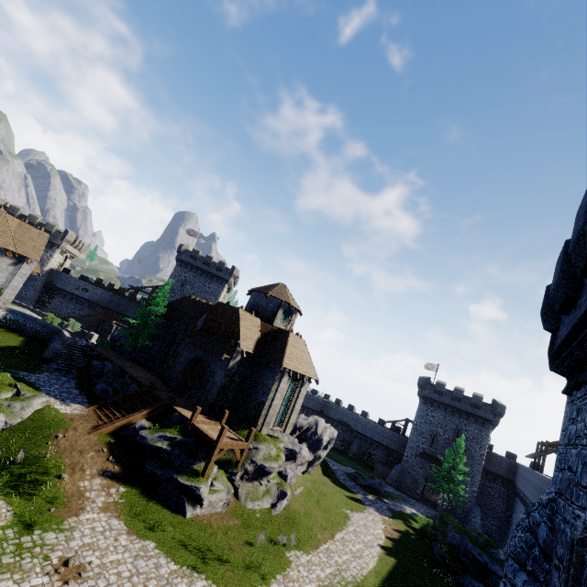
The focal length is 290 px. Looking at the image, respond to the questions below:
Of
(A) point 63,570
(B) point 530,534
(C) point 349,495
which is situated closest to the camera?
(B) point 530,534

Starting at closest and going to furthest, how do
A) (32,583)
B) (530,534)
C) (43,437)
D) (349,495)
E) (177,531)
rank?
(530,534) < (32,583) < (177,531) < (43,437) < (349,495)

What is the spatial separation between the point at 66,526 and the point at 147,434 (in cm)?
610

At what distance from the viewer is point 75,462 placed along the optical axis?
53.9 feet

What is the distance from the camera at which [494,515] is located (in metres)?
40.2

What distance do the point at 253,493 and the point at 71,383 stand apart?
674 inches

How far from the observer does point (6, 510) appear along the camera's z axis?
496 inches

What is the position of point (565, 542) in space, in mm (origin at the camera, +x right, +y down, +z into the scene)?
(5853, 5359, 6316)

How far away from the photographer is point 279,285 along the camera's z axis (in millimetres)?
32031

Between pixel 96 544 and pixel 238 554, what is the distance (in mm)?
7078

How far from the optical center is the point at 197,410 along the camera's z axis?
20781 millimetres

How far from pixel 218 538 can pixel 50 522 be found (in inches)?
305

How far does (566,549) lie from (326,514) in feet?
75.2

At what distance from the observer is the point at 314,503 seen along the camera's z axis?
2508cm

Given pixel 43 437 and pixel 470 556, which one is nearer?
pixel 43 437

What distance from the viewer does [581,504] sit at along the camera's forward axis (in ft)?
19.5

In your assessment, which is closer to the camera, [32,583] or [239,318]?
[32,583]

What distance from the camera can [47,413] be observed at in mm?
18141

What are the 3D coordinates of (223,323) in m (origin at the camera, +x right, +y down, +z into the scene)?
(-6.38, 2.71, 26.70)

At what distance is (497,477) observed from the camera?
4134cm

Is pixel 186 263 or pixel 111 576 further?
pixel 186 263

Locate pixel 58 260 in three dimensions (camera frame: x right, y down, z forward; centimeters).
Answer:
(-4113, -569, 5131)

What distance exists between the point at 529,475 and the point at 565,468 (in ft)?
102
